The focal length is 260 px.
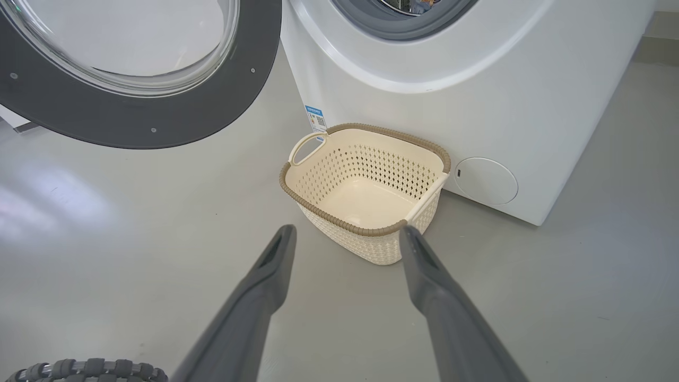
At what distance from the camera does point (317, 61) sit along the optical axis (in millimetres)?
502

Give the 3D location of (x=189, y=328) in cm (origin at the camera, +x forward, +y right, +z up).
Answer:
(43.2, -25.2, -23.3)

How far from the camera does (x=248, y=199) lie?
63.6 centimetres

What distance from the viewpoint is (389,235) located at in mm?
325

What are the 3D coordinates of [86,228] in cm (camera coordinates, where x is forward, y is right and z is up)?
(69.2, -69.6, -10.6)

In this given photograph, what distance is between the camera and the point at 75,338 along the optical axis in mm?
458

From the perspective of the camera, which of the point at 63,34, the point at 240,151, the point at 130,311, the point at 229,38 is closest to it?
the point at 63,34

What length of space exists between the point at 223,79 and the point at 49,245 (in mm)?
739

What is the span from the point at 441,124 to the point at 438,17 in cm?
14.6

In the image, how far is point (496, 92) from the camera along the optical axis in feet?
1.042

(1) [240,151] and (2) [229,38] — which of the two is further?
(1) [240,151]

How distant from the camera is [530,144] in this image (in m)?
0.329

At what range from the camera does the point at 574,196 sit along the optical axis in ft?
1.423

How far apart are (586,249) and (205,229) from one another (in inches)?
27.91

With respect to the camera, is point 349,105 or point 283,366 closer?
point 283,366

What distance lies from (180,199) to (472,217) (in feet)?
2.319

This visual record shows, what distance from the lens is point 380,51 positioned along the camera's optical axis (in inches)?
16.23

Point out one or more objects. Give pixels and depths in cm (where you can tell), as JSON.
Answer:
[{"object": "basket", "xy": [371, 249], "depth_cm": 36.7}, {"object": "ribbed black hose", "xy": [85, 368]}]
